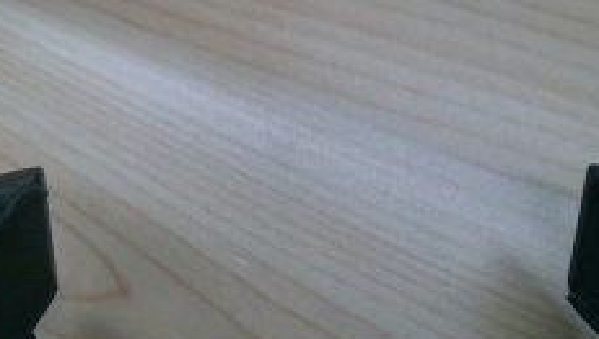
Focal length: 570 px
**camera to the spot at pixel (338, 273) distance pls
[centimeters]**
11.2 centimeters.

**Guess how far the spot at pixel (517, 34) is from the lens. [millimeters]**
136 millimeters.

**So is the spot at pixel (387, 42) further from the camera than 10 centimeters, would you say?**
Yes.

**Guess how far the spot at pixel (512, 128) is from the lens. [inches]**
5.0 inches.

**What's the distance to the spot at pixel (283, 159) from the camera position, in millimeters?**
121 millimeters.

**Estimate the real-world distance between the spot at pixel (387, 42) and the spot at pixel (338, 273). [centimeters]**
5.7 centimeters.

